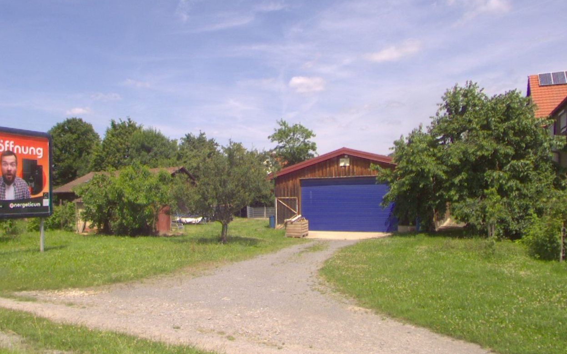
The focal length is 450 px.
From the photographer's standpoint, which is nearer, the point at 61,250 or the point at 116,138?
the point at 61,250

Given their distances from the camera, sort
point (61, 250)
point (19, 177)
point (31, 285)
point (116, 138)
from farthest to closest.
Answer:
point (116, 138), point (61, 250), point (19, 177), point (31, 285)

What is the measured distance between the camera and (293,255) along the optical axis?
54.9 feet

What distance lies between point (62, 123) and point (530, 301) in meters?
62.2

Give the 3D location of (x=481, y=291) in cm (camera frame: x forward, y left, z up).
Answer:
(893, -371, -210)

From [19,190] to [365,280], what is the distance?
11255mm

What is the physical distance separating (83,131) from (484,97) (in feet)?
176

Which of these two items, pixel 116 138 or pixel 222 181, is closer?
pixel 222 181

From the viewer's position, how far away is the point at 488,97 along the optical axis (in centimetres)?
2169

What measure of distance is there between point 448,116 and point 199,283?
15.9 m

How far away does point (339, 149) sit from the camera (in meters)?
27.8

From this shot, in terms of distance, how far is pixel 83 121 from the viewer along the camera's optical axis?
58.8 meters

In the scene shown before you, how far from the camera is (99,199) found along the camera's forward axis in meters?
20.4

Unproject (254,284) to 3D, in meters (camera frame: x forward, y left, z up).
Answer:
(10.49, 0.71, -2.47)

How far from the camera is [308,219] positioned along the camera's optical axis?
29.1 m

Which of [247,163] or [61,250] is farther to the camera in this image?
[247,163]

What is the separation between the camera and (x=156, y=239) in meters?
19.4

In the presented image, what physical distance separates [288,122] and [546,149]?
4458 cm

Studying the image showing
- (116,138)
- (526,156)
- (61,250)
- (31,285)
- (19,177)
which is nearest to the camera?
(31,285)

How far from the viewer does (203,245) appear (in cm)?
1789

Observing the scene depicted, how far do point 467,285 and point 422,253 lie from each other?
624 cm

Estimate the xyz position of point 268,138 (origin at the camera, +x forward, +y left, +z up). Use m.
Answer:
(61.91, 2.15, 5.00)

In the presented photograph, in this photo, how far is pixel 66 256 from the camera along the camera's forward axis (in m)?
13.3
